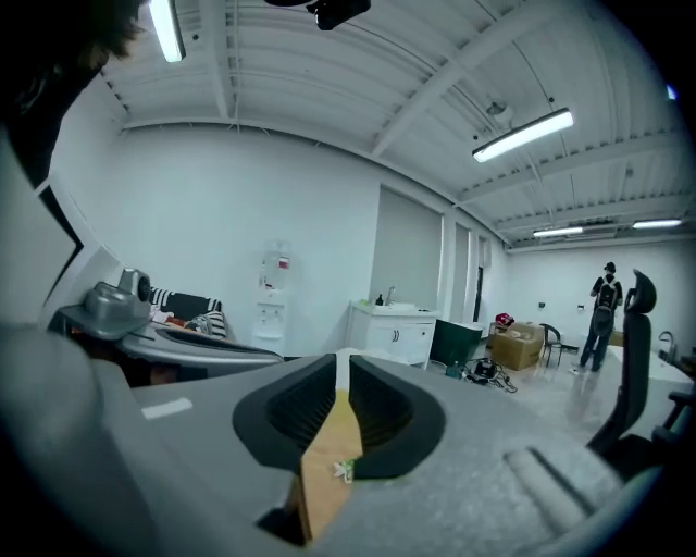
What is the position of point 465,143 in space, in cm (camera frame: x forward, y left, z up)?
(142.3, -148.0, 162.7)

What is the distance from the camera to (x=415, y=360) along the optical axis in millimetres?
1706

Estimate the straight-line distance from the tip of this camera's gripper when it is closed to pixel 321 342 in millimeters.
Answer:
1830

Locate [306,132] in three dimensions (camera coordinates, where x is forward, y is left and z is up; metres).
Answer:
(1.513, 0.454, 1.644)

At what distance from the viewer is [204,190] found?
4.411ft

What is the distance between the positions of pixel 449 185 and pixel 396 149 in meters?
1.24

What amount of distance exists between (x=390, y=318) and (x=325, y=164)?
194.8 cm

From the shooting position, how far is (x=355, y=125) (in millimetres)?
1550

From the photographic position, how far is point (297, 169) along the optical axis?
1701mm

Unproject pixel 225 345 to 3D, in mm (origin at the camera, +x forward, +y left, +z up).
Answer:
(107, 94, -55)

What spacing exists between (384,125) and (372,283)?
1947 mm

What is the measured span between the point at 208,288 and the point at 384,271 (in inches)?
81.94

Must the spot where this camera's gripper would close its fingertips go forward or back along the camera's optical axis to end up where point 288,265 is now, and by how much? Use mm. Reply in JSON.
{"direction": "forward", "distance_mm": 1351}

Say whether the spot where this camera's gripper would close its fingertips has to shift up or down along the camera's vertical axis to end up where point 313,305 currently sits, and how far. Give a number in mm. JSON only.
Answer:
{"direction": "down", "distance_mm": 274}

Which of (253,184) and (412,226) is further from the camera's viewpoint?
(412,226)

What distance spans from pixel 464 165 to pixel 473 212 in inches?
49.06

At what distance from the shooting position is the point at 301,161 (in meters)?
1.72

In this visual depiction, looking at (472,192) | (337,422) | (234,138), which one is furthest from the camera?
(472,192)

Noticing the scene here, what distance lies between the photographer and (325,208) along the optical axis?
182.1 cm

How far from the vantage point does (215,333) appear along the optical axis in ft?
3.63

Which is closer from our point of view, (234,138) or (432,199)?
(234,138)

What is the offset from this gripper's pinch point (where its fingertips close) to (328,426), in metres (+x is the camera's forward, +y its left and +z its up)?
(0.381, 0.056, -0.519)

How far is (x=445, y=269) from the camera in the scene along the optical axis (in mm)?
2633

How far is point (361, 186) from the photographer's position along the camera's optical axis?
6.536ft

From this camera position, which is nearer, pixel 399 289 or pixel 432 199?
pixel 399 289

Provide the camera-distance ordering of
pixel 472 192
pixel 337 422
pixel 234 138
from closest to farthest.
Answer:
pixel 337 422, pixel 234 138, pixel 472 192

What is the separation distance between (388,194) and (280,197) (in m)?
1.52
